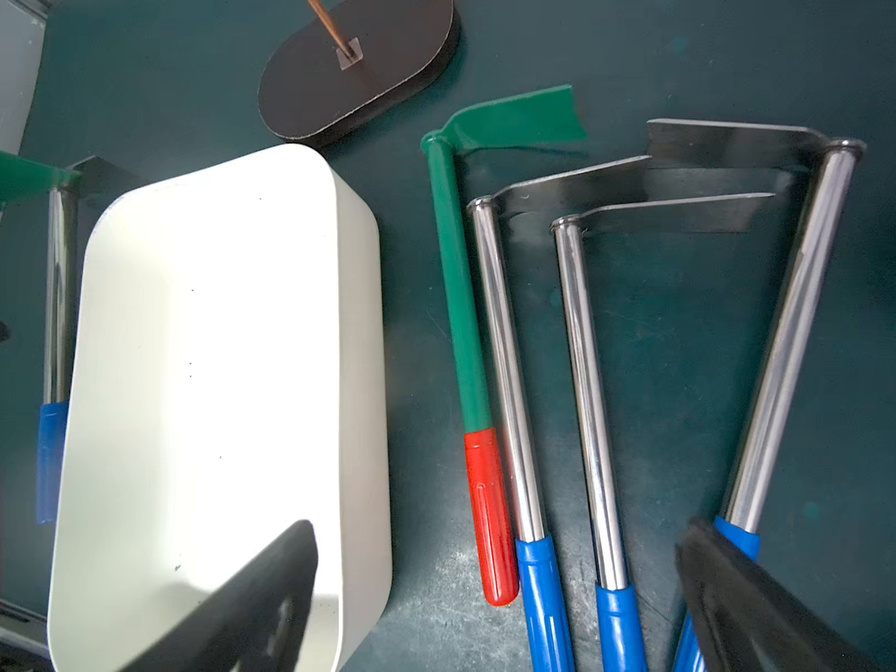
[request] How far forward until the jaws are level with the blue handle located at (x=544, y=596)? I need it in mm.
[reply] 88 mm
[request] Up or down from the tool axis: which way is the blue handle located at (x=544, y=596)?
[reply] down
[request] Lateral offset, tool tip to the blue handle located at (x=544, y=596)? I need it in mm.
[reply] 33 mm right
